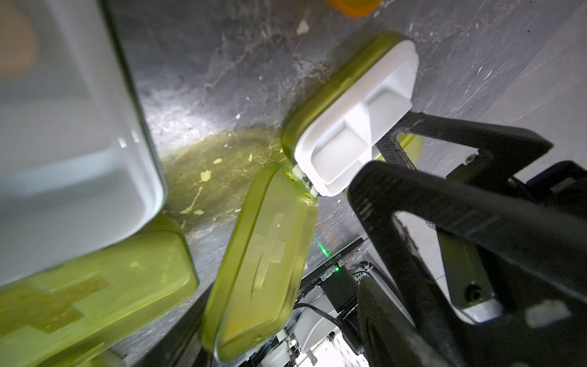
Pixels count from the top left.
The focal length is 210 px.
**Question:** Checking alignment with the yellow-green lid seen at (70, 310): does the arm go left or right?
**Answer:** Left

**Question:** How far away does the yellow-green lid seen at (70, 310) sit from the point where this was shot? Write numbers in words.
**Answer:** Eight centimetres

